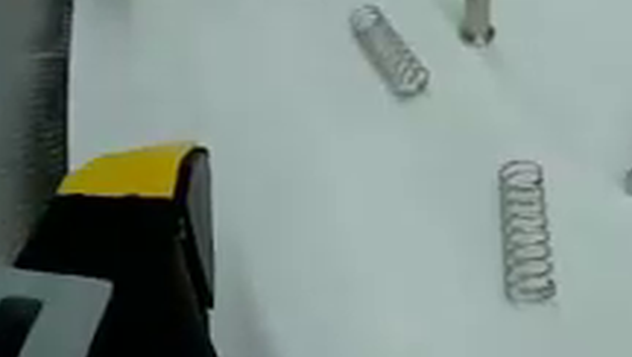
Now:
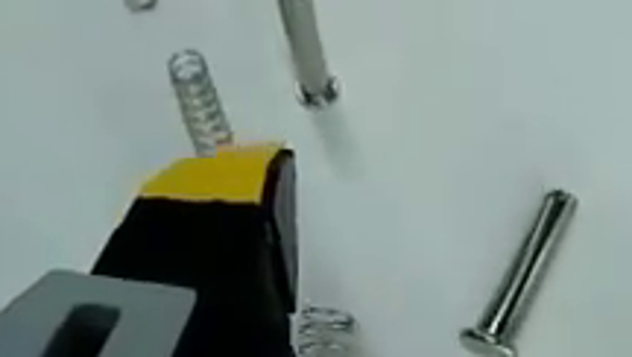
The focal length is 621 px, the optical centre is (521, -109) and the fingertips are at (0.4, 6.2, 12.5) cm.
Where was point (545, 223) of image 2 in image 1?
out of view
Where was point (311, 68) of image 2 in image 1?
[480, 10]
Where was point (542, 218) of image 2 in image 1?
out of view
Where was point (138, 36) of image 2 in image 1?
[312, 5]
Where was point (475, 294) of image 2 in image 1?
out of view
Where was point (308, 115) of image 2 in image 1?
[471, 51]
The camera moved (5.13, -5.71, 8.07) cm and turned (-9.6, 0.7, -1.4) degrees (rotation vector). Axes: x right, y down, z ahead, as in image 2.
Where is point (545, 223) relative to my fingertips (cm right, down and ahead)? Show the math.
In image 1: out of view, so can't triangulate
Depth by eye: about 17.5 cm
Right of the camera: about 0.8 cm
Down from the camera: about 10.4 cm
From the fingertips = (right, down, depth) - fingertips = (0.8, 10.4, 17.5) - (0.4, 6.2, 12.5) = (0.4, 4.2, 5.0) cm
Between the fingers? no
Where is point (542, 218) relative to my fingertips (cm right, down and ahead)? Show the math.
In image 1: out of view, so can't triangulate
Depth by eye: about 17.6 cm
Right of the camera: about 0.7 cm
Down from the camera: about 10.3 cm
From the fingertips = (right, down, depth) - fingertips = (0.7, 10.3, 17.6) - (0.4, 6.2, 12.5) = (0.3, 4.1, 5.1) cm
Between the fingers? no
